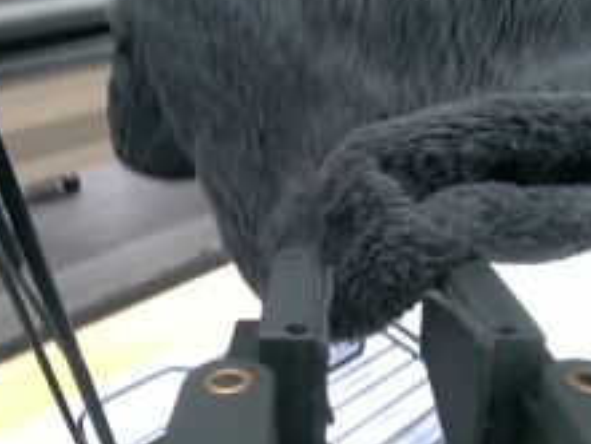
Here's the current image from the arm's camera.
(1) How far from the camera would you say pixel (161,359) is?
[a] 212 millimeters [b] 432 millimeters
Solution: [b]
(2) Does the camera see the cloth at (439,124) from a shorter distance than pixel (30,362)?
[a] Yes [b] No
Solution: [a]
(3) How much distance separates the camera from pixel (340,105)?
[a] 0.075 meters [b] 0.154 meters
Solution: [b]
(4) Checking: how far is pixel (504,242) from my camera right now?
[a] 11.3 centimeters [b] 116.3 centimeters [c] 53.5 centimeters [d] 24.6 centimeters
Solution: [a]
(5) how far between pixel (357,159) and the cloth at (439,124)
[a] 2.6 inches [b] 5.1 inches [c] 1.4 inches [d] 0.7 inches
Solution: [d]
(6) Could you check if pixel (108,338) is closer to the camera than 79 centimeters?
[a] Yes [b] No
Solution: [a]
